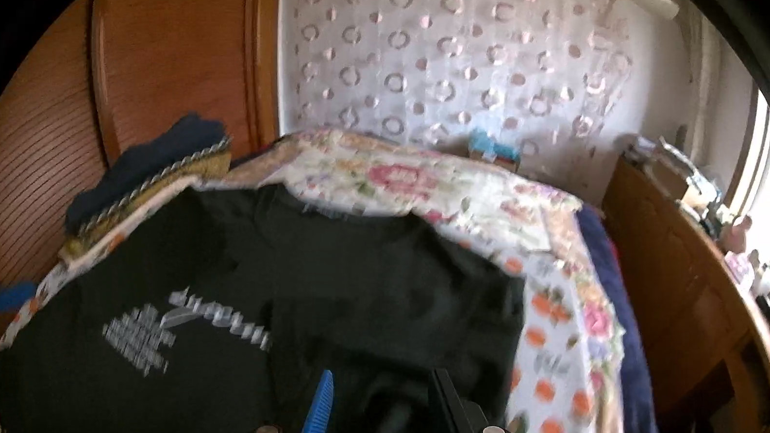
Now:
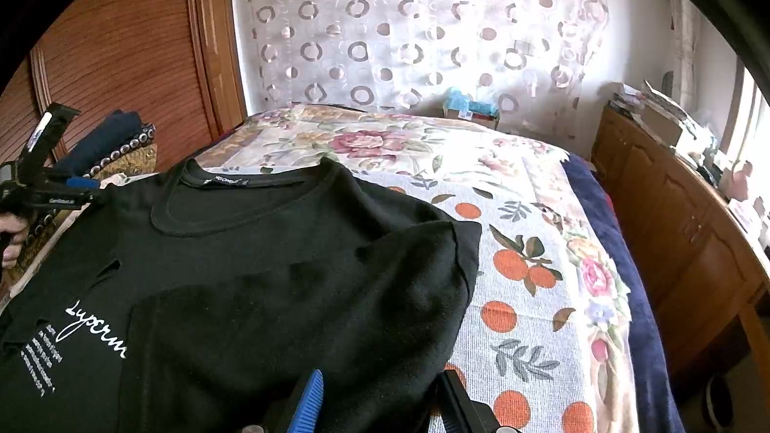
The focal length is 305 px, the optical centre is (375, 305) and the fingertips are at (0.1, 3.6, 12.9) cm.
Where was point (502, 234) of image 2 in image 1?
[537, 283]
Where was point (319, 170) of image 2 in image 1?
[409, 220]
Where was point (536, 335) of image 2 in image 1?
[544, 364]
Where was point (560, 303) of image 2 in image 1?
[566, 339]
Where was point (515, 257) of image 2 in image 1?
[543, 302]
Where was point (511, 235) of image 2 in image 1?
[543, 284]
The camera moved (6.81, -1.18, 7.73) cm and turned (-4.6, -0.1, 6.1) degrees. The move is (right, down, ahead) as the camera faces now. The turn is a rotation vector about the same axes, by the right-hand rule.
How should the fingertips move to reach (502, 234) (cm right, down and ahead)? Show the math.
Match in image 1: (537, 283)
Lens distortion: too large to triangulate
Depth by eye ≈ 20.0 cm
Right of the camera ≈ 9.1 cm
Down from the camera ≈ -5.1 cm
Offset = (right, down, depth) - fingertips = (9.1, -5.1, 20.0) - (0.1, 3.6, 12.9) = (9.0, -8.7, 7.1) cm
Would the fingertips close on that exact spot? no
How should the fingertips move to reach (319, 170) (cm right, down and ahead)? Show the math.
Match in image 1: (409, 220)
Lens distortion: small
With the camera's turn undone = (409, 220) rotated by (4.6, 0.1, -6.1) degrees = (400, 190)
Shift in x = 400 - 319 = 81 px
Pixels from centre = 400 - 375 = 25 px
Depth = (focal length × move right - pixels from centre × move ahead) / shift = (305 × 6.81 - 25 × 7.73) / 81 = (2077.05 - 193.25) / 81 = 1883.8 / 81 = 23.3 cm
Right of the camera ≈ -4.6 cm
Down from the camera ≈ -11.2 cm
Offset = (right, down, depth) - fingertips = (-4.6, -11.2, 23.3) - (0.1, 3.6, 12.9) = (-4.7, -14.8, 10.4) cm
Would the fingertips close on that exact spot? no
